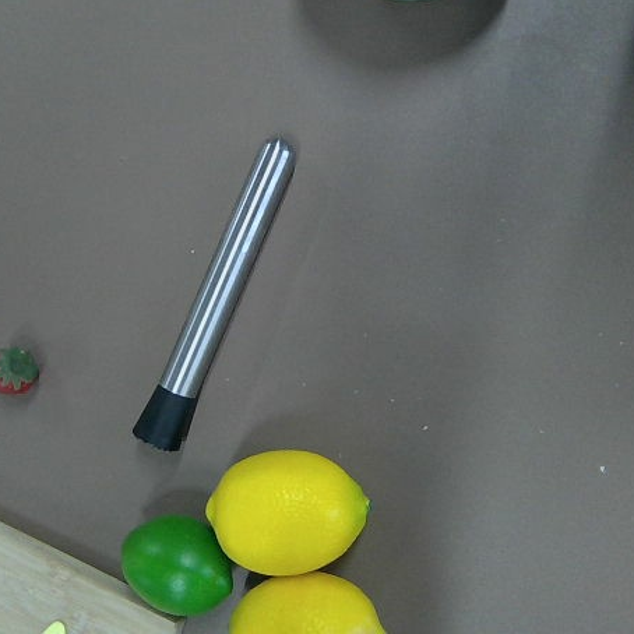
By true physical size, the smaller of the lemon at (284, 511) and the strawberry at (11, 369) is the strawberry.
The lemon is placed, relative to the strawberry at (11, 369), to the right in this shot.
The strawberry at (11, 369) is the target; the vertical direction the lemon needs to travel in the image is up.
